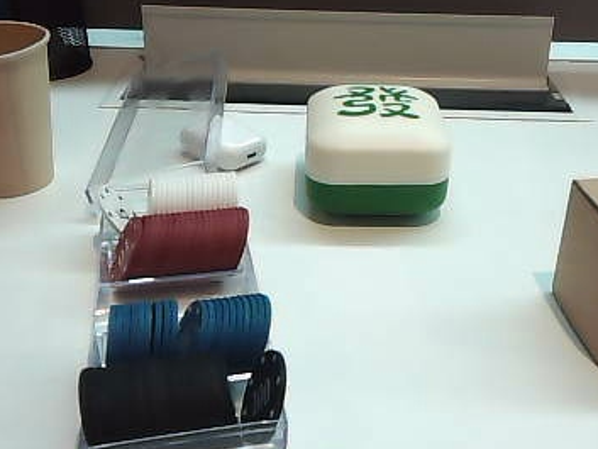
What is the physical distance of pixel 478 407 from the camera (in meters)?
0.330

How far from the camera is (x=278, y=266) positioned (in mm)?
426

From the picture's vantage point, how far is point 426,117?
455 millimetres

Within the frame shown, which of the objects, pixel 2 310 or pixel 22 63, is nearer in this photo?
pixel 2 310

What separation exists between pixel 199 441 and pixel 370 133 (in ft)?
0.713

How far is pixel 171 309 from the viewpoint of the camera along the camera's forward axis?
325mm

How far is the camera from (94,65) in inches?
28.26

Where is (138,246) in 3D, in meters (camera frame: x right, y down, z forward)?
(-0.080, 0.011, 0.385)

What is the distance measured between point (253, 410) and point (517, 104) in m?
0.431

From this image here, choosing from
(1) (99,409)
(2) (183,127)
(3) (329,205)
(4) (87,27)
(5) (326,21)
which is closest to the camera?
(1) (99,409)

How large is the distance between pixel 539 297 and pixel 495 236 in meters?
0.063

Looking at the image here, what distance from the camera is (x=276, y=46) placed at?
0.703 m

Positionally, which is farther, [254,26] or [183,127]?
[254,26]

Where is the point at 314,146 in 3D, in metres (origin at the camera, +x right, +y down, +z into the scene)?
(0.009, -0.046, 0.447)

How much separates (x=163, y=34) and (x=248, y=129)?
219 millimetres

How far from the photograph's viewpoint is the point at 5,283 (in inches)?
16.18

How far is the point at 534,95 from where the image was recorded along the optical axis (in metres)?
0.657

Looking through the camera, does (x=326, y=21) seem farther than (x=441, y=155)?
Yes

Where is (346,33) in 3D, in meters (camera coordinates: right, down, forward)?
(0.043, -0.174, 0.693)

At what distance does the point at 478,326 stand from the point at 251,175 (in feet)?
0.678

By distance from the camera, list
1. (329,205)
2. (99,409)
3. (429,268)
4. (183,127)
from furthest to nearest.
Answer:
(183,127), (329,205), (429,268), (99,409)

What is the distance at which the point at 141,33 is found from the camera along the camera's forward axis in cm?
74.2

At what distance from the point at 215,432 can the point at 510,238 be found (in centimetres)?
23.6
